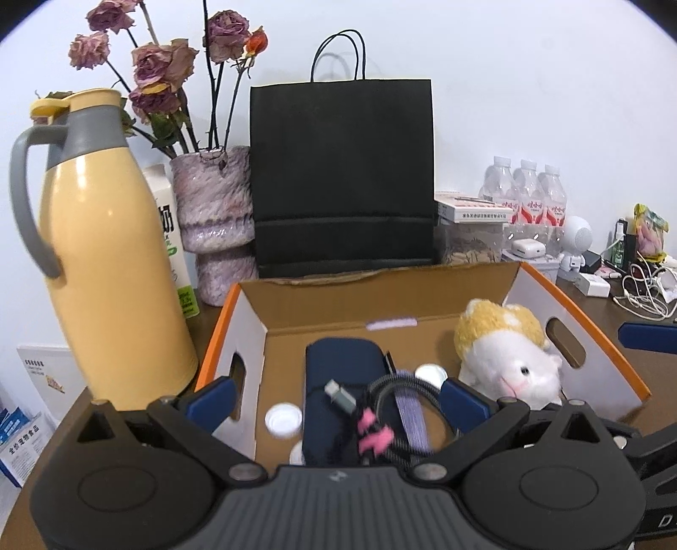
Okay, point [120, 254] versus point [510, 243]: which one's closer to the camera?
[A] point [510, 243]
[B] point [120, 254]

B

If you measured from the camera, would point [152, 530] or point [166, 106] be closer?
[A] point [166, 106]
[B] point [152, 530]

B

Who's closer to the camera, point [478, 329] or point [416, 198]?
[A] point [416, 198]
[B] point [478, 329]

B

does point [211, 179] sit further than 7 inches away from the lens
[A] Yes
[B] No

A

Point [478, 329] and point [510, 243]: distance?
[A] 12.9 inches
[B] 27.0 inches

A

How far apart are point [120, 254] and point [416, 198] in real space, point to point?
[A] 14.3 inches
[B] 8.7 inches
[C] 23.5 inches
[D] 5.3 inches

A

